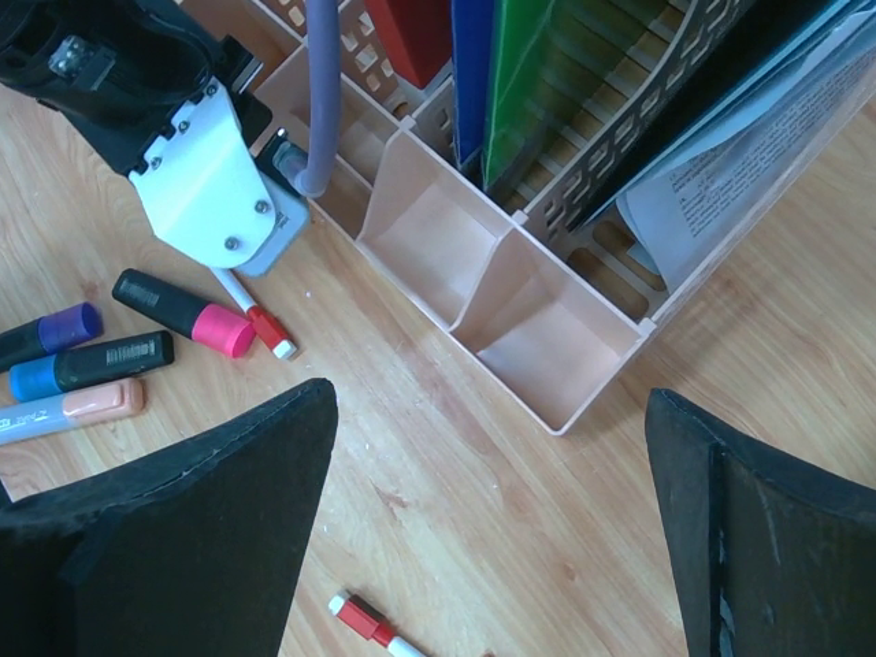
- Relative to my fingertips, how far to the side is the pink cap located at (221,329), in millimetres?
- left: 178 millimetres
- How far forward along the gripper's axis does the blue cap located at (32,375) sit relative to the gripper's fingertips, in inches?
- around 5.3 inches
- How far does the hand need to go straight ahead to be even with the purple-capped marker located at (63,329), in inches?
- around 6.4 inches
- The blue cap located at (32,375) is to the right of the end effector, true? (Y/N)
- N
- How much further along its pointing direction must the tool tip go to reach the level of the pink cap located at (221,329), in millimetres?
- around 153 millimetres
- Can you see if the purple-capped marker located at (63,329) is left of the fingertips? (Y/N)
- Y
